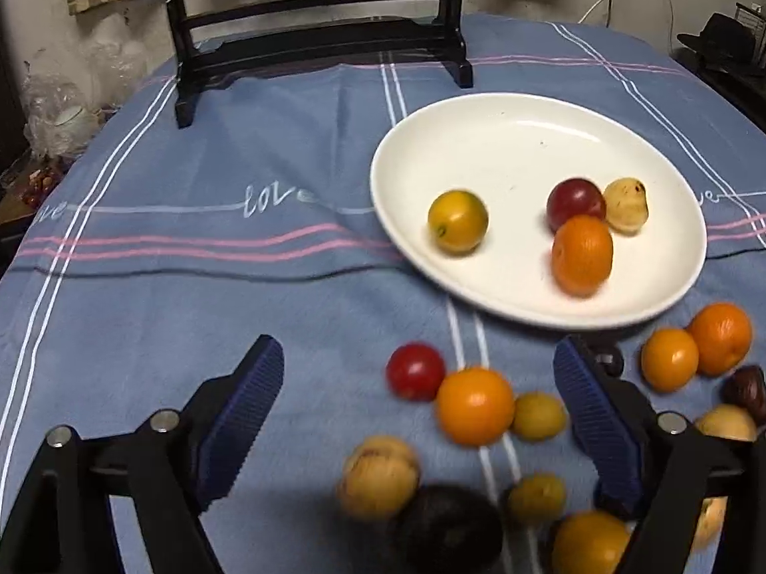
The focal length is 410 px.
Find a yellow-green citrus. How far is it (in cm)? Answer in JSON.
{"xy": [458, 221], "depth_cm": 24.4}
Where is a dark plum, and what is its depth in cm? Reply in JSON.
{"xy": [448, 533], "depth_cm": 13.1}
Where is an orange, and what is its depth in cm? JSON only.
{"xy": [475, 404], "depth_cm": 16.8}
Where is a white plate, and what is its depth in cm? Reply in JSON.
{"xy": [524, 128], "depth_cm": 36.9}
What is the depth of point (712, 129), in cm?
40.7
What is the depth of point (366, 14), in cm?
102.2
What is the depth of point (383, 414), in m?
0.192
